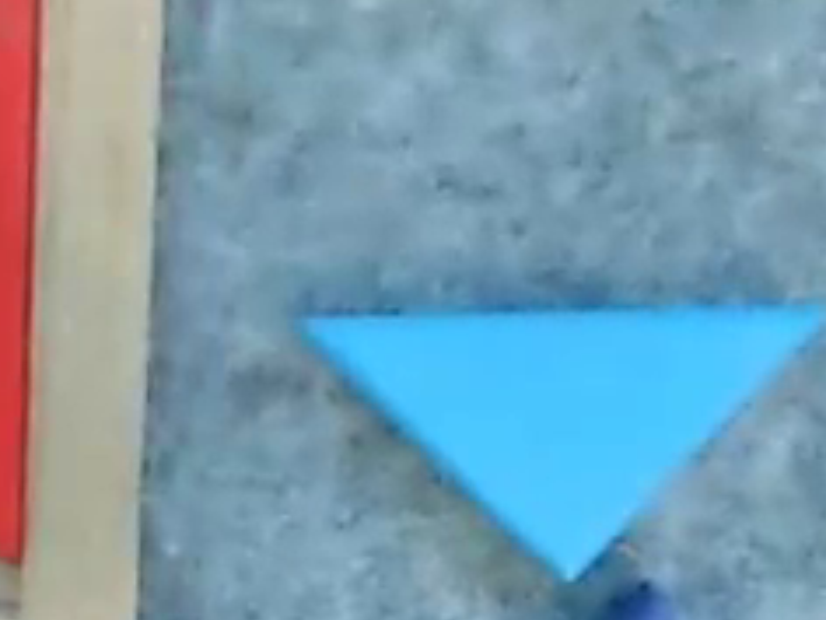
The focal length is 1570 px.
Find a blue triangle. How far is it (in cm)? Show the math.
Location: (554, 411)
Edges: (565, 315), (570, 577)
Size in the image = √((570 - 565)² + (577 - 315)²) = 262 px
Physical size ≈ 2.4 cm
Depth = focal length · physical size / size in the image = 1570 · 2.4 / 262 = 14.4 cm
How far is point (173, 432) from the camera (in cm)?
15.2
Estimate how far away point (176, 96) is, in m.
0.148
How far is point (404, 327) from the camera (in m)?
0.143
